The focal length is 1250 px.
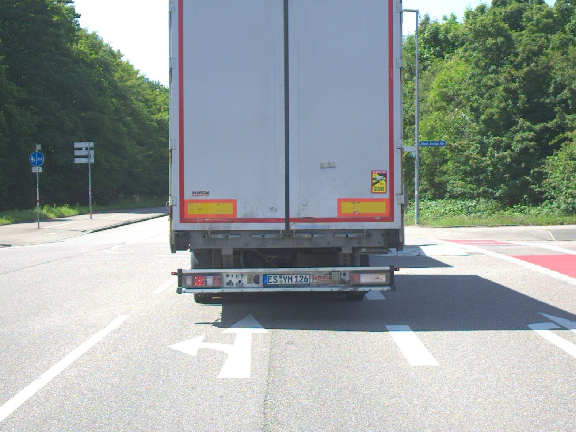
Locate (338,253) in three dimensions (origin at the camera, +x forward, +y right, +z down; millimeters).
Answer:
(14453, 577, 427)

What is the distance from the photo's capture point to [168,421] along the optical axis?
26.7 ft

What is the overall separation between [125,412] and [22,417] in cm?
69

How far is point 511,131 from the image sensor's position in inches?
1962

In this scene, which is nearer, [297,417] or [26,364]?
[297,417]

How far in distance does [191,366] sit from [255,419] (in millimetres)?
2622

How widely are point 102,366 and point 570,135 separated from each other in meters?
42.0

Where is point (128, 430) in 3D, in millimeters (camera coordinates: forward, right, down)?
(7918, -1008, 1346)

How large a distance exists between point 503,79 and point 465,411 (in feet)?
142

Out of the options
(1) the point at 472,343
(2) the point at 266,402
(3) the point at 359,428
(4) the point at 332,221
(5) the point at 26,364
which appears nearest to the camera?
(3) the point at 359,428

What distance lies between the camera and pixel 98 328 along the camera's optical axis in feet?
44.2

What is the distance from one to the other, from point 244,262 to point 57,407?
23.0 feet

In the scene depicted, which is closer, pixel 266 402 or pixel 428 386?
pixel 266 402

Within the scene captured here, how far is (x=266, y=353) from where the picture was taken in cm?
1146

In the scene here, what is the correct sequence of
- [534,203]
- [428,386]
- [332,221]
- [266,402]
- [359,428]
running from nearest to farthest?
[359,428] → [266,402] → [428,386] → [332,221] → [534,203]

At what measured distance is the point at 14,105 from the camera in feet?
261

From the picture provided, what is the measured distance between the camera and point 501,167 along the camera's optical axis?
50.2 meters

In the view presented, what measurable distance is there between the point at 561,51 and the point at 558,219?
44.6ft

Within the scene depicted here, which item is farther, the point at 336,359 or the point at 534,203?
the point at 534,203

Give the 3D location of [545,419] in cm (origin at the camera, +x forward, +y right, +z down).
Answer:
(824, 170, 133)

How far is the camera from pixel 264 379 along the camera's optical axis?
32.4 ft

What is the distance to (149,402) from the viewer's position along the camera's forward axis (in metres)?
8.94

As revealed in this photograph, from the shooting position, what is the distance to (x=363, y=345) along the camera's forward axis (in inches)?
486
